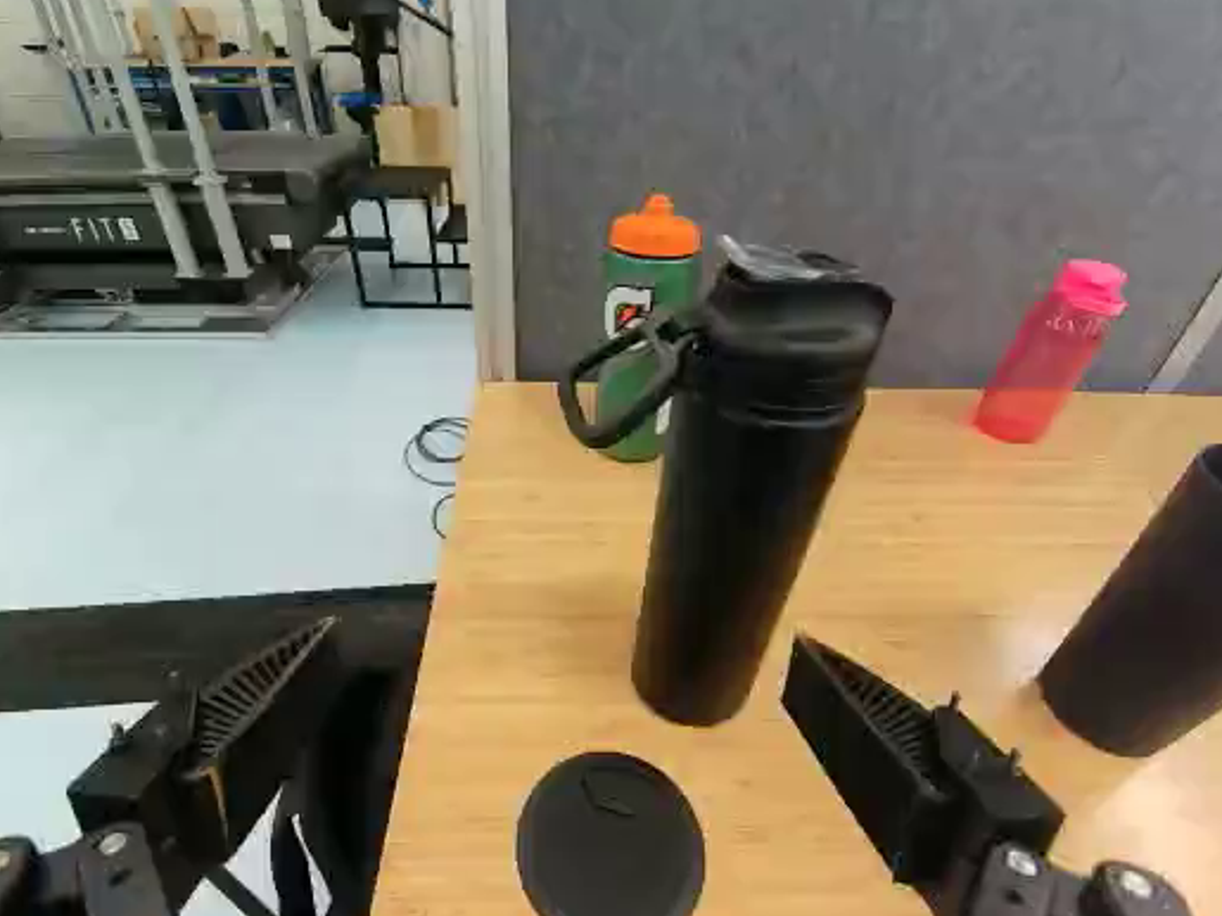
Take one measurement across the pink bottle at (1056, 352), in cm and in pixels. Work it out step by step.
True span ≈ 6.7 cm
Edge pixels: (1018, 328), (1082, 369)
Apparent span = sqrt((1082 - 1018)^2 + (369 - 328)^2) = 76 px
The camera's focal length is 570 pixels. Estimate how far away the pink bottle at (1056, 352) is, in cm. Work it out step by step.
Depth = focal length * true span / apparent span = 570 * 6.7 / 76 = 50.2 cm
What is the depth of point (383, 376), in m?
2.134
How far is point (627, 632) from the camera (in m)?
0.379
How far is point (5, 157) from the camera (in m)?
2.322
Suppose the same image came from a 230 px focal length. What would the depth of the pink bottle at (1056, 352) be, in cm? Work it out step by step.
Depth = focal length * true span / apparent span = 230 * 6.7 / 76 = 20.3 cm
